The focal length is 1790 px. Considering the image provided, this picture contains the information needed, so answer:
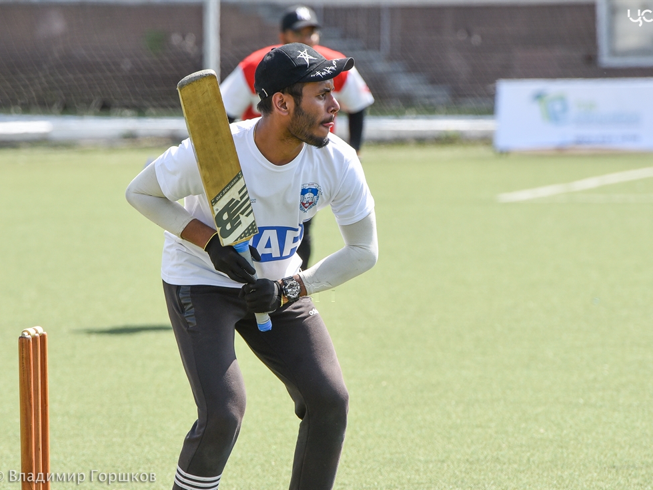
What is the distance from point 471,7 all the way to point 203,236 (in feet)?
146

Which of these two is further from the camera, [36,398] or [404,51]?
[404,51]

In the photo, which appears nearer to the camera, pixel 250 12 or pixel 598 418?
pixel 598 418

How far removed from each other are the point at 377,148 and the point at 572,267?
824 inches

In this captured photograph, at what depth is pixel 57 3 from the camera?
4602 centimetres

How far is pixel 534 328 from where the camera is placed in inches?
521

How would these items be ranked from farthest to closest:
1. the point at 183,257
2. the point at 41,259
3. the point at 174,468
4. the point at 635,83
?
the point at 635,83 > the point at 41,259 > the point at 174,468 > the point at 183,257

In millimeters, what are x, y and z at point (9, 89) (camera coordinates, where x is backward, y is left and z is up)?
(-43916, 7788, 3828)

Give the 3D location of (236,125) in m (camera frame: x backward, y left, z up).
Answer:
(-7.16, 0.36, 0.48)

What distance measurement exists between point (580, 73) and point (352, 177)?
4315 cm

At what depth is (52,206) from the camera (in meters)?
24.2

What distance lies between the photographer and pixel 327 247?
19.2 meters

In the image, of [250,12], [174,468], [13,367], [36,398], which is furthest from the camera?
[250,12]

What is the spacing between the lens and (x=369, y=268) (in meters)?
7.25

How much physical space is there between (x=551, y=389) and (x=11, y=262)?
8439 mm

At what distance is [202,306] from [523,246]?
12.7 m

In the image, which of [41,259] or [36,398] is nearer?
[36,398]

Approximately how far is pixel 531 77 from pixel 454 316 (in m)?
36.4

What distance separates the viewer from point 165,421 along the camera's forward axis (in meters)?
9.71

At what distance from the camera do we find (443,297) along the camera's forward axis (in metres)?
15.1

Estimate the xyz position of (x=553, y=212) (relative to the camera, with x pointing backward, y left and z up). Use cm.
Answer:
(-2316, -293, 42)

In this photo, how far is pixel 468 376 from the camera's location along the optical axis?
11100 millimetres

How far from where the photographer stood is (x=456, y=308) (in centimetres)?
1434
